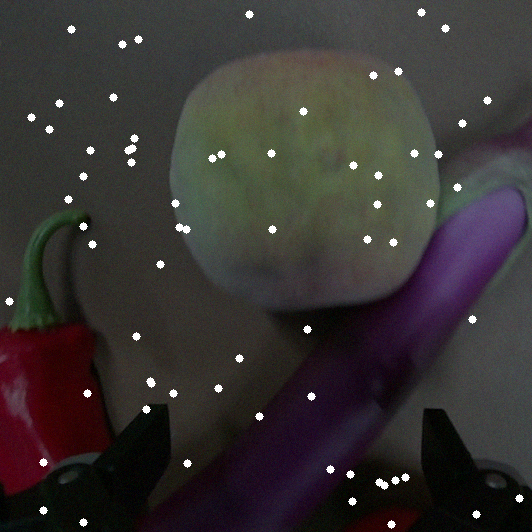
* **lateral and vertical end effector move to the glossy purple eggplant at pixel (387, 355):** 3 cm right; 4 cm up
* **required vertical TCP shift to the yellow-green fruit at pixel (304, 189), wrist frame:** 9 cm up
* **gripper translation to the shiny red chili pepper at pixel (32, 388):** 10 cm left; 2 cm up; 0 cm back
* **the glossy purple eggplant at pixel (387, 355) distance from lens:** 13 cm
